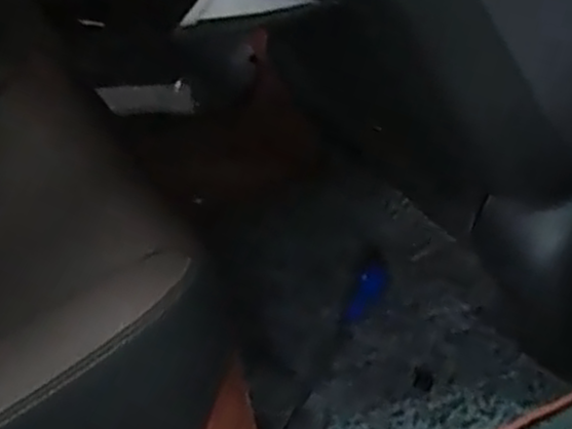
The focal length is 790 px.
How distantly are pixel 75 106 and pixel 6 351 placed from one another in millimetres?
386

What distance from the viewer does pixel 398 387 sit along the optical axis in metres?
0.834

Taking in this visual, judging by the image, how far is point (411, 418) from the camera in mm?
801

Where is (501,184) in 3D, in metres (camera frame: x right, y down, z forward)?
(0.177, -0.026, 0.659)

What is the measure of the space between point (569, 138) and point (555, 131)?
1.6cm

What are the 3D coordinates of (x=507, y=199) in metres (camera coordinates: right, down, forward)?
(0.185, -0.013, 0.672)

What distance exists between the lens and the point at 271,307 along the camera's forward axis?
0.935 metres

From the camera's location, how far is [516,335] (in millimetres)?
884

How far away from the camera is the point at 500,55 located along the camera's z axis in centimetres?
53.4

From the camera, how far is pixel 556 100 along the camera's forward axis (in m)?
0.569

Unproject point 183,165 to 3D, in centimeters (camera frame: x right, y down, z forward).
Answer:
(-12.7, -6.1, 96.5)

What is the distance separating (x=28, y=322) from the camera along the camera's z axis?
0.552 metres

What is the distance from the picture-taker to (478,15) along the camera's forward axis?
506mm

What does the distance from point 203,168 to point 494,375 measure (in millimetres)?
414

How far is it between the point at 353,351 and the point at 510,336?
17.4 centimetres

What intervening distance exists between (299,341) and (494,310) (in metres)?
0.223

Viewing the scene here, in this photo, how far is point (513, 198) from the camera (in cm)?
66.9
